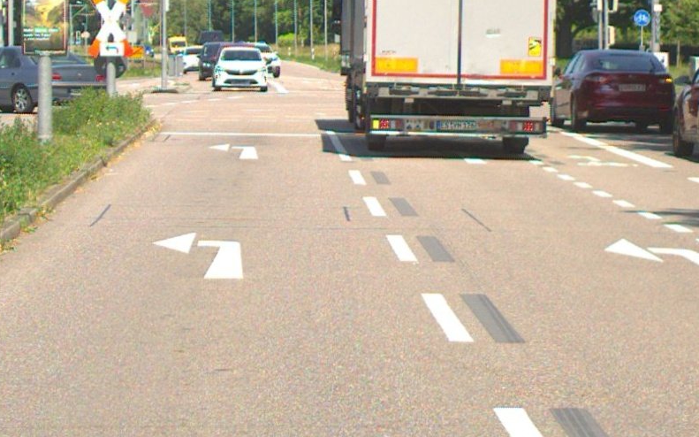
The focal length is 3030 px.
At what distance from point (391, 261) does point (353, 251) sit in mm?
991

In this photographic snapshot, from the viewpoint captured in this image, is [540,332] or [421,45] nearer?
[540,332]

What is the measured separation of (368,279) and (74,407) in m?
7.43

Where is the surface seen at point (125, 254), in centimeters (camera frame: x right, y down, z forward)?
(-163, 26, 2197)

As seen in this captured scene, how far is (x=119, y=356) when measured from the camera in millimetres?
14936

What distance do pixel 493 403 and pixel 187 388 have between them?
4.55 ft

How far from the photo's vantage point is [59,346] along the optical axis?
15359 mm

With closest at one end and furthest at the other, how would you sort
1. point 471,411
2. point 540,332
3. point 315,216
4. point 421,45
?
point 471,411 < point 540,332 < point 315,216 < point 421,45

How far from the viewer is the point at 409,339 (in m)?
16.1

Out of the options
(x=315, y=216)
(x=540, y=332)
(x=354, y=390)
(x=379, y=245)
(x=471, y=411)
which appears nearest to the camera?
(x=471, y=411)

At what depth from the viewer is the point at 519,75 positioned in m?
40.1

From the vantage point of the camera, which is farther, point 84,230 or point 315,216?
point 315,216

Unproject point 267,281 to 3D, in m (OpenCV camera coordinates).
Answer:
(-0.53, 0.41, 19.56)

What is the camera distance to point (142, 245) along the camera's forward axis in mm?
22969

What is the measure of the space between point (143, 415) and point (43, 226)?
11.7 metres

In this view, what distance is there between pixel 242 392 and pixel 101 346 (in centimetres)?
212

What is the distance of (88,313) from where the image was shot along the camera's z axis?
17296mm

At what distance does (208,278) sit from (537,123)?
821 inches

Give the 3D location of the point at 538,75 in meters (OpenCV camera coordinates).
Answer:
(2.50, -1.87, 40.09)

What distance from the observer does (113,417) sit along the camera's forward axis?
489 inches

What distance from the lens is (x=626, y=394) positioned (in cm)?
1363

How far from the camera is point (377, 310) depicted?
58.3 feet

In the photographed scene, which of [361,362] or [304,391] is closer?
[304,391]
